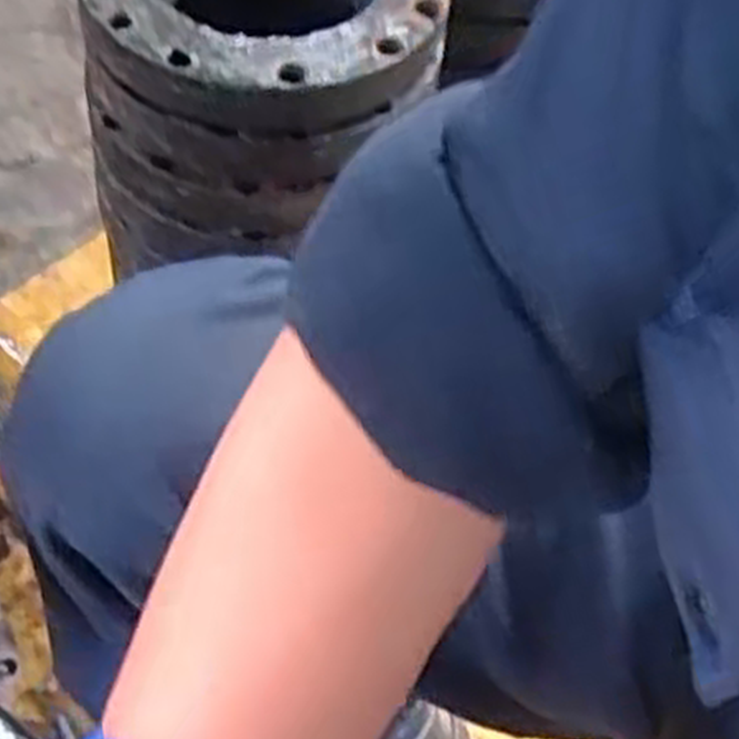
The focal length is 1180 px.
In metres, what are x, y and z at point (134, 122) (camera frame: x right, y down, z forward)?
(-0.127, -0.133, 0.629)

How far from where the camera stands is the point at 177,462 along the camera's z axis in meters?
0.365

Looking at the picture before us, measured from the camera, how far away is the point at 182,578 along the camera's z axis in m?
0.289

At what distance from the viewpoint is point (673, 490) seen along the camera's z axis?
0.897 ft

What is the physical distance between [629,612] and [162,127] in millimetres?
353

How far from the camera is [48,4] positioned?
48.31 inches

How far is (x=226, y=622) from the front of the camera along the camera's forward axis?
0.910 ft

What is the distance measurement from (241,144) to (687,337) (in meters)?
0.403

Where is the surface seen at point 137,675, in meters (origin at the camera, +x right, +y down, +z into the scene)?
(-0.056, 0.074, 0.289)

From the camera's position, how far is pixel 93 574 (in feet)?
1.321

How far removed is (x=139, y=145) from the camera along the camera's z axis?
25.19 inches

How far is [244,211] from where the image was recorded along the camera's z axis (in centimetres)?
65.5

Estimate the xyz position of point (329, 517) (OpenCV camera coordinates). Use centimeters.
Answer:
(-1.0, 3.4, 27.6)

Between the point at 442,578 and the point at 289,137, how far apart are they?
0.363 m

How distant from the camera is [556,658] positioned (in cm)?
41.9
